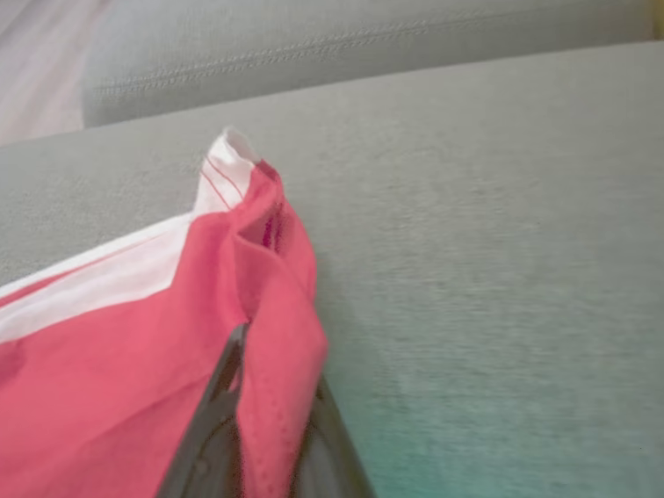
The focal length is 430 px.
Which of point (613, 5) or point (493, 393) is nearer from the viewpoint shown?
point (493, 393)

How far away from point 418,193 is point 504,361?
0.081 metres

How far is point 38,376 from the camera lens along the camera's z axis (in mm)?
131

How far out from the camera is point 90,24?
1463mm

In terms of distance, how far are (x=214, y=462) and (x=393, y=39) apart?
39.7cm

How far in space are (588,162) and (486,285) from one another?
0.262 ft

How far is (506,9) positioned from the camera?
0.391 meters

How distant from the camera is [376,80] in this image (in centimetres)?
27.6

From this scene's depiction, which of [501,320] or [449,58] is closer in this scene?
[501,320]

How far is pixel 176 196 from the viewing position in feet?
0.691

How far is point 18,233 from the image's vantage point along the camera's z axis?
206 millimetres

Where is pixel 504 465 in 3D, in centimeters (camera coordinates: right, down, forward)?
(4.8, 6.0, 12.1)

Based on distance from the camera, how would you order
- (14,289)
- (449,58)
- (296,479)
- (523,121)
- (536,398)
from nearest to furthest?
(296,479), (536,398), (14,289), (523,121), (449,58)

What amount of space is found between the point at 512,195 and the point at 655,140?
70 mm

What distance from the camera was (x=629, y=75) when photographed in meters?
0.247

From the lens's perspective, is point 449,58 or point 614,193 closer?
point 614,193

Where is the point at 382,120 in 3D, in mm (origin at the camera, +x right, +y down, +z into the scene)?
(25, -65, 238)

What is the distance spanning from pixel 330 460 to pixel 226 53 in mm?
412

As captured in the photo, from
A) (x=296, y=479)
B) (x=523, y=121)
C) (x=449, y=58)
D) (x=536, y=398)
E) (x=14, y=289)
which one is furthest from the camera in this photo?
(x=449, y=58)

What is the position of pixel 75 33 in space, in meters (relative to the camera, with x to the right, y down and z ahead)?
(-0.869, -0.740, 1.433)

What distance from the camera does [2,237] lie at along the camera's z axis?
204mm

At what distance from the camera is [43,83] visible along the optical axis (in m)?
1.234

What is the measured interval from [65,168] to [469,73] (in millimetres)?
241
